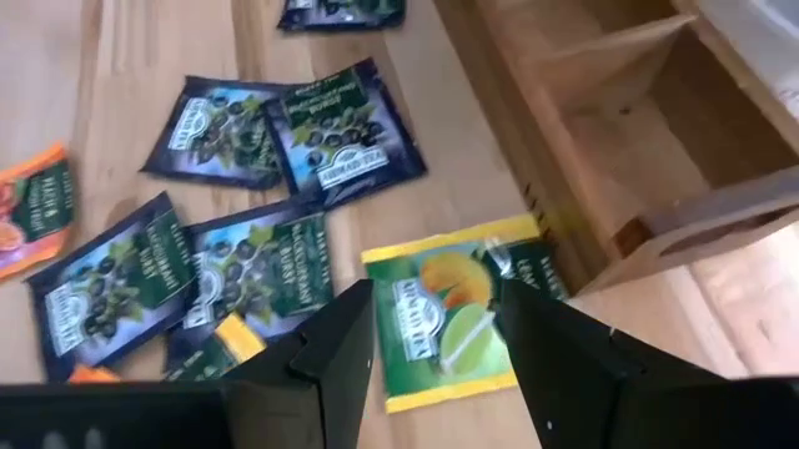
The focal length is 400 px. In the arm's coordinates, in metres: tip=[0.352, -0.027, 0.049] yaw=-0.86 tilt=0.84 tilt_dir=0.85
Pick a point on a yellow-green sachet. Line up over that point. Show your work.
Yellow-green sachet: pixel (468, 311)
Where the gripper would land: (455, 337)
Gap right in the image ≈ 0.006 m
Gap up in the image ≈ 0.010 m
Image right, in the arm's axes = (cos(yaw), sin(yaw)) = (cos(-0.86), sin(-0.86)) = (0.652, -0.758)
Image up, in the arm's axes = (-sin(yaw), cos(yaw)) = (0.758, 0.652)
Move = gap right · image right + gap up · image up = 0.006 · (0.652, -0.758) + 0.010 · (0.758, 0.652) = (0.011, 0.002) m
Target = tip + move = (0.352, -0.027) + (0.011, 0.002) = (0.363, -0.025) m
Distance to move = √(0.011² + 0.002²) = 0.011 m
Already lined up (within 0.02 m)? 0.011 < 0.02, so yes
